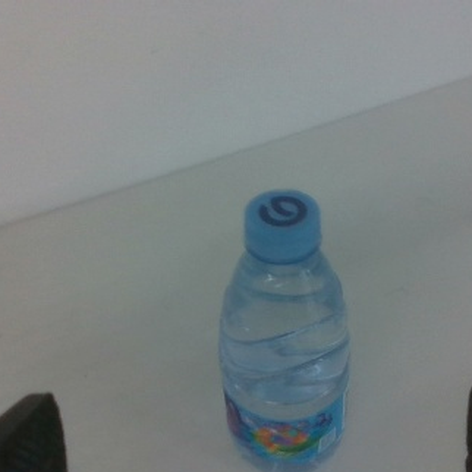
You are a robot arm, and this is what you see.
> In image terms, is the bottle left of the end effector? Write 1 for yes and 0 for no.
0
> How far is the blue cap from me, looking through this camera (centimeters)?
27.5
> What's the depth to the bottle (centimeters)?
29.8
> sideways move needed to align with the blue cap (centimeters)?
right: 1.0
